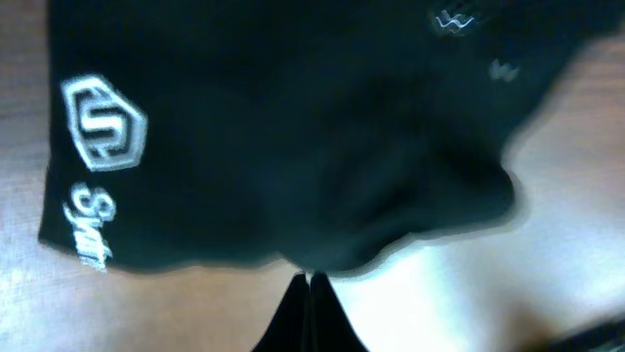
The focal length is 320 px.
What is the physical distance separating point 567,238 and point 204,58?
1.063 ft

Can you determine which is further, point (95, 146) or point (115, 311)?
point (115, 311)

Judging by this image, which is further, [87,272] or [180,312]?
[180,312]

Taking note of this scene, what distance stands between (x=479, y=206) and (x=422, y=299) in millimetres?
94

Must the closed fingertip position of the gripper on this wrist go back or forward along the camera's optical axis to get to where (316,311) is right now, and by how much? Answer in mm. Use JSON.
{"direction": "back", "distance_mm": 26}

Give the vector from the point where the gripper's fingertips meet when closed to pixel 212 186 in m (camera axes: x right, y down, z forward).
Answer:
(-0.044, -0.029, 0.047)

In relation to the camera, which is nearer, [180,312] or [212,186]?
[212,186]

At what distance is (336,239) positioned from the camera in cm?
17.4

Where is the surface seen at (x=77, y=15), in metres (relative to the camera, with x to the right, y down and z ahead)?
(-0.075, -0.051, 0.099)

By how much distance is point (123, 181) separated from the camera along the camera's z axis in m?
0.127

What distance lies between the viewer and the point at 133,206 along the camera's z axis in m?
0.132

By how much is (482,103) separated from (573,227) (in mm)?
187

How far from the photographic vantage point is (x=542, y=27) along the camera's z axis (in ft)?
0.522

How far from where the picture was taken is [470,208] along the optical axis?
194mm

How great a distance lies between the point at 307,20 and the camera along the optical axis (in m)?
0.121

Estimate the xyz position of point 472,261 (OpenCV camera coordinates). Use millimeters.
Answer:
(122, 66, 244)

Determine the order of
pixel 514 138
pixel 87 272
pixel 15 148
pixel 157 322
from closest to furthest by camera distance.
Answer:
pixel 15 148 → pixel 87 272 → pixel 157 322 → pixel 514 138

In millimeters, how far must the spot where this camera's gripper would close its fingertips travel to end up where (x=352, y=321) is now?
153

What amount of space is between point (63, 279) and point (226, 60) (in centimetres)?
12.4

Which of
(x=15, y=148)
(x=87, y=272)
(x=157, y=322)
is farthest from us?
(x=157, y=322)

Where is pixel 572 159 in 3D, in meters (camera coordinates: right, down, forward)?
(0.187, -0.012, 0.227)

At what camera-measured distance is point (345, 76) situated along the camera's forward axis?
137mm

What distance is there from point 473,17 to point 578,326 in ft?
1.423

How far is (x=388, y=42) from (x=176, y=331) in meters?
0.188

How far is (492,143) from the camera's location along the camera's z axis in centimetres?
18.8

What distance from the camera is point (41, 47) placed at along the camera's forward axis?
104 mm

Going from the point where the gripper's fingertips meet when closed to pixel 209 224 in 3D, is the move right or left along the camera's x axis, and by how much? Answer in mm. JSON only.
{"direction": "left", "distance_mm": 48}
